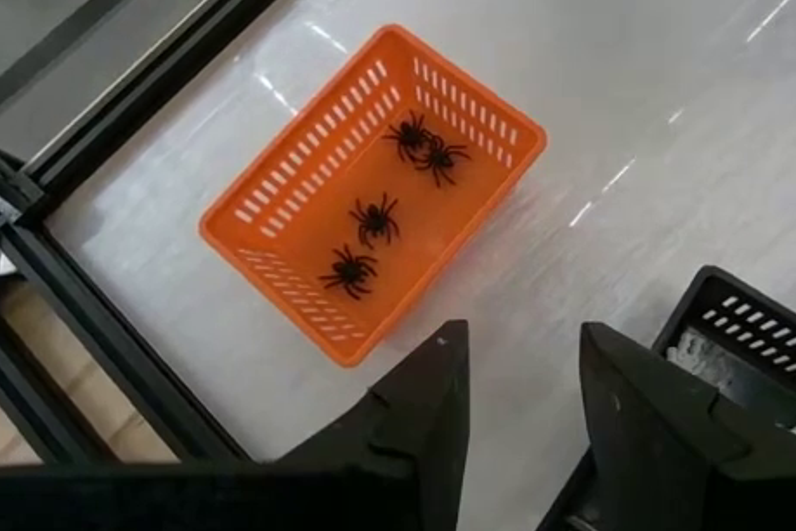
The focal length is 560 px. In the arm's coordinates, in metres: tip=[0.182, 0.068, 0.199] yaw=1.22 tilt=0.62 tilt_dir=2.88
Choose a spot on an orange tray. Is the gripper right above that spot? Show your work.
Orange tray: at (280, 219)
Spot straight below the gripper: (519, 384)
Offset right in the picture ~ -0.136 m
Offset up in the picture ~ 0.091 m
Picture right, in the arm's axes = (cos(yaw), sin(yaw)) = (cos(1.22), sin(1.22)) = (0.344, 0.939)
Picture up, in the arm's axes = (-sin(yaw), cos(yaw)) = (-0.939, 0.344)
Move = offset right * picture right + offset up * picture up = -0.136 * (0.344, 0.939) + 0.091 * (-0.939, 0.344) = (-0.132, -0.096) m
Target = tip + move = (0.182, 0.068) + (-0.132, -0.096) = (0.050, -0.028) m
Length of the move = sqrt((-0.132)**2 + (-0.096)**2) = 0.163 m
Lined up (within 0.02 m)? 0.163 >= 0.02, so no
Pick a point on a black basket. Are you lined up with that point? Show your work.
Black basket: at (776, 363)
Spot straight below the gripper: (519, 384)
Offset right in the picture ~ 0.132 m
Offset up in the picture ~ 0.009 m
Picture right, in the arm's axes = (cos(yaw), sin(yaw)) = (cos(1.22), sin(1.22)) = (0.344, 0.939)
Picture up, in the arm's axes = (-sin(yaw), cos(yaw)) = (-0.939, 0.344)
Move = offset right * picture right + offset up * picture up = 0.132 * (0.344, 0.939) + 0.009 * (-0.939, 0.344) = (0.037, 0.127) m
Target = tip + move = (0.182, 0.068) + (0.037, 0.127) = (0.219, 0.195) m
Length of the move = sqrt(0.037**2 + 0.127**2) = 0.132 m
Lined up (within 0.02 m)? 0.132 >= 0.02, so no
